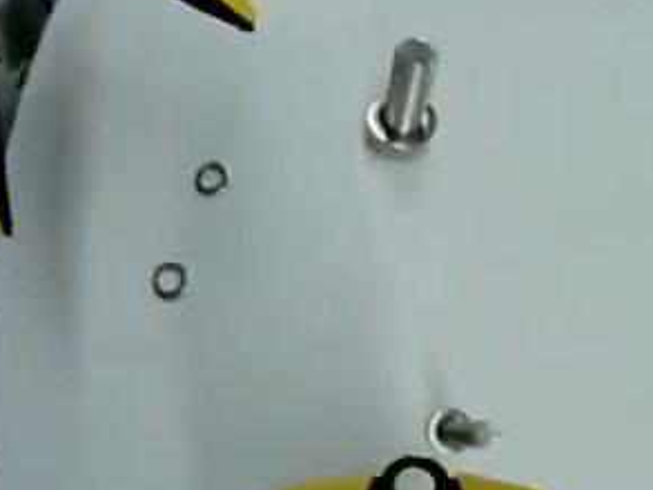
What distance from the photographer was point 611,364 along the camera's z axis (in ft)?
0.655

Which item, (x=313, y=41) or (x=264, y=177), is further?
(x=313, y=41)

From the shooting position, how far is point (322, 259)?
0.223 meters

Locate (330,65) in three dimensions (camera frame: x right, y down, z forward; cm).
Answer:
(0.0, -10.6, 26.7)

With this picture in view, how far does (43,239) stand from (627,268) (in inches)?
12.67

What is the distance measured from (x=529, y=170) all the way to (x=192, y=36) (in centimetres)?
22.5

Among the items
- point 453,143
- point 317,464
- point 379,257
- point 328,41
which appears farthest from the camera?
point 328,41

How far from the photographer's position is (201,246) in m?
0.227

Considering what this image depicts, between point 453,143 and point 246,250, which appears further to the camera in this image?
point 453,143

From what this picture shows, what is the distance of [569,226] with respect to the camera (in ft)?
0.747

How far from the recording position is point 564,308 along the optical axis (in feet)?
0.693

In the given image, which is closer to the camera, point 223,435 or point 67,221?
point 223,435

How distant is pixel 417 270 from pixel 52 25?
13.05 inches

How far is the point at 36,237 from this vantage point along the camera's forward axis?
9.17 inches

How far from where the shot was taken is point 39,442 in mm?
193

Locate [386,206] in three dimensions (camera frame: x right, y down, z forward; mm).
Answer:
(30, -19, 233)

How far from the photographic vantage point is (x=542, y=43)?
277 millimetres

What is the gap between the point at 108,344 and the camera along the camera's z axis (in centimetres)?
21.1

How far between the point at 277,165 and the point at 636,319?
0.676 ft

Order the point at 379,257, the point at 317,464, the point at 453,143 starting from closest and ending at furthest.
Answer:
the point at 317,464 → the point at 379,257 → the point at 453,143

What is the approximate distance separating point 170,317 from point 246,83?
139 mm

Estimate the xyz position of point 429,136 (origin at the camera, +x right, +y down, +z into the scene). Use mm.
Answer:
(50, -54, 227)

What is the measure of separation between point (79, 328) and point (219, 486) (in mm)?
104
